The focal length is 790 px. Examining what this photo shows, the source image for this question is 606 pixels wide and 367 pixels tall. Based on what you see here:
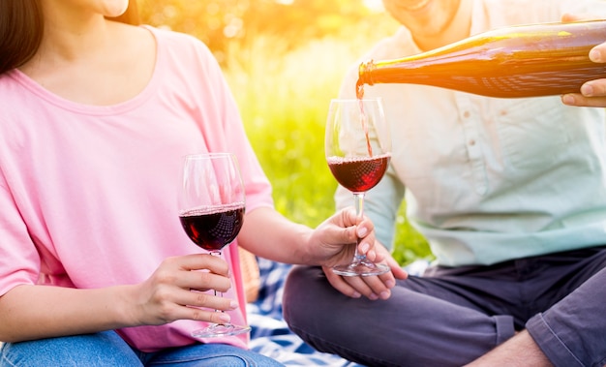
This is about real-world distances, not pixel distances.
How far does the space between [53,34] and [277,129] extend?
3632mm

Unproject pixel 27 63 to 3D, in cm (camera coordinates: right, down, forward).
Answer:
(-75, -33, 214)

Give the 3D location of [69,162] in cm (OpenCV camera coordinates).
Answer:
(-61, -6, 204)

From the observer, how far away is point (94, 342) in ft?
6.09

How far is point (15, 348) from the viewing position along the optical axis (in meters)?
1.86

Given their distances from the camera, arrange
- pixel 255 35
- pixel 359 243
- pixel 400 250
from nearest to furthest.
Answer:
pixel 359 243 < pixel 400 250 < pixel 255 35

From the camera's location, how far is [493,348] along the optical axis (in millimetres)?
2236

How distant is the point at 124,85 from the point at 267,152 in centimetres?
341

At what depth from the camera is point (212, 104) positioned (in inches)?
90.2

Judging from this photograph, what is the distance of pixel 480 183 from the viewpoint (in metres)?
2.52

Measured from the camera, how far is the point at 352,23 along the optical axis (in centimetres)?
947

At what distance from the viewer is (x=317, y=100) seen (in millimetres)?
6090

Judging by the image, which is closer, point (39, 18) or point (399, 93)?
point (39, 18)

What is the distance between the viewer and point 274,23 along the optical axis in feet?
31.0

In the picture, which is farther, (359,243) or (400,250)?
(400,250)

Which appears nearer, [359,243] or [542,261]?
[359,243]

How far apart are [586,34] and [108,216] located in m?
1.31

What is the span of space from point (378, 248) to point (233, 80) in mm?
4502

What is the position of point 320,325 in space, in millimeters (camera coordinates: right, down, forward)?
(54, 428, 2365)

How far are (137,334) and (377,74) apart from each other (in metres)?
0.95

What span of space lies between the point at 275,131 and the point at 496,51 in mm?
3682

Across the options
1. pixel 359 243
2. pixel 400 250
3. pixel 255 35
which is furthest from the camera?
pixel 255 35

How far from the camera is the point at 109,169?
81.2 inches
